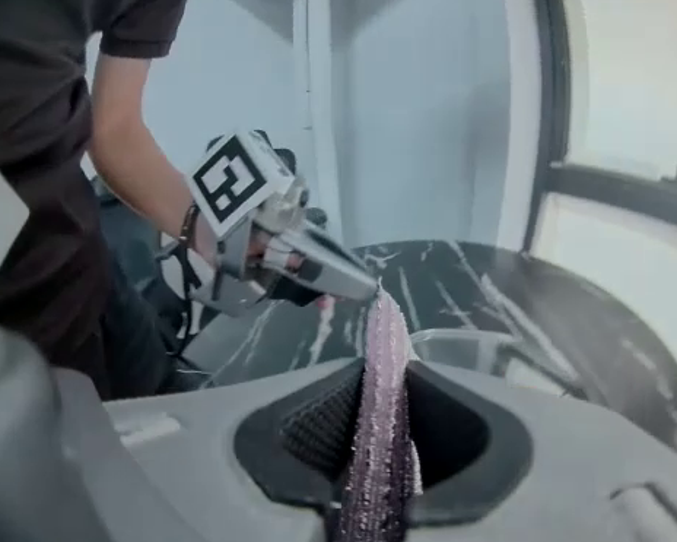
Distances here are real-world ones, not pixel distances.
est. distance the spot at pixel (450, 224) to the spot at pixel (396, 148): 13.8in
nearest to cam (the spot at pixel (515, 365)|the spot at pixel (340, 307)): the spot at pixel (515, 365)
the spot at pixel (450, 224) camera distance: 24.1in
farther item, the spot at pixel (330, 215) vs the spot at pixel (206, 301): the spot at pixel (330, 215)
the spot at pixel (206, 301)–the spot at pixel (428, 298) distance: 13.1in
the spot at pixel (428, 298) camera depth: 14.6in
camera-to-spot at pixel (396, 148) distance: 27.7in
